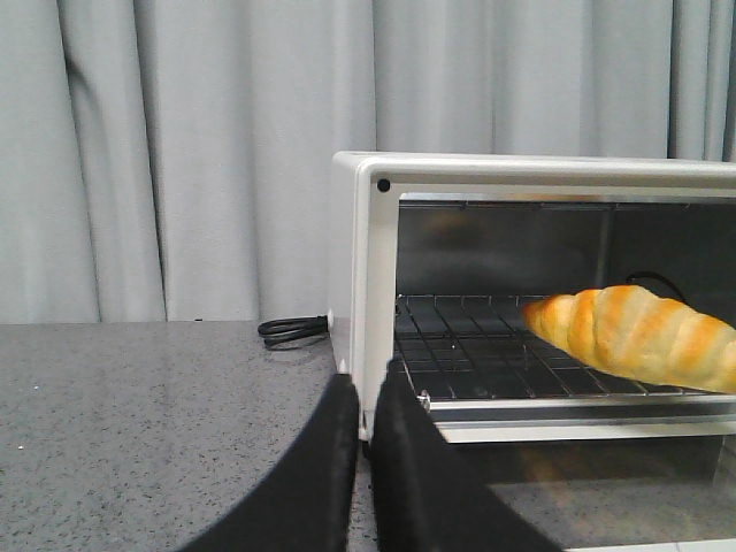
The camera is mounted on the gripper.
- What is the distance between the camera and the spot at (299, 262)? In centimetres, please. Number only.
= 68.8
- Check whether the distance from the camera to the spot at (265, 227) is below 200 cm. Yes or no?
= Yes.
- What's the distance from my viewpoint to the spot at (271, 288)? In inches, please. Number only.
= 27.2
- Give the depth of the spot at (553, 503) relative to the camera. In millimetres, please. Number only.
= 344
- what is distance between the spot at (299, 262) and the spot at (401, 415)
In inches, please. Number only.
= 23.7
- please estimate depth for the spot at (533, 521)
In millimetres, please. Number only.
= 328
